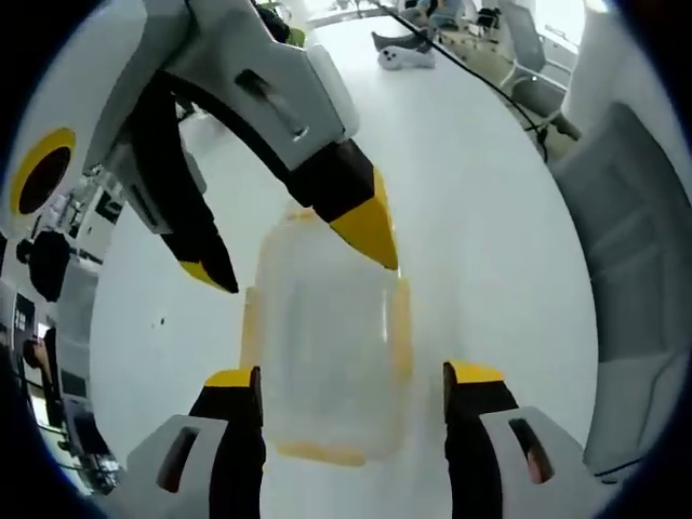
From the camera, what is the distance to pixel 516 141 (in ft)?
0.809

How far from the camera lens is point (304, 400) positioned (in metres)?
0.185

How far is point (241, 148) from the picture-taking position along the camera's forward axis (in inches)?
14.58

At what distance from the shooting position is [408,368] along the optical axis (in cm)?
17.9

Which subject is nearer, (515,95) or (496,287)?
(496,287)

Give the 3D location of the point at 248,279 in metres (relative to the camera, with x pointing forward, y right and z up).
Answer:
(0.249, -0.121, -0.022)

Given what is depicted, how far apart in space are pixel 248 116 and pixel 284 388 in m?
0.222

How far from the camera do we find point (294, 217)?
267 mm

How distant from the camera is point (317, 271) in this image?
233 mm

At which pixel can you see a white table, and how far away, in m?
(487,215), 0.215 m

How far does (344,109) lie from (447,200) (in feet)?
0.695

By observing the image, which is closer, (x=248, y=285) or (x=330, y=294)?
(x=330, y=294)

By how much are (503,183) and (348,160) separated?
0.838ft

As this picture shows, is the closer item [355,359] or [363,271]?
[355,359]

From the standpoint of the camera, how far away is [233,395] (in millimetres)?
65

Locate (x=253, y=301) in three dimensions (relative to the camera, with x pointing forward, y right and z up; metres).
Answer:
(0.236, -0.109, -0.045)

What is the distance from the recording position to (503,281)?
18.7 centimetres

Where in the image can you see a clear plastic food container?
(324,358)
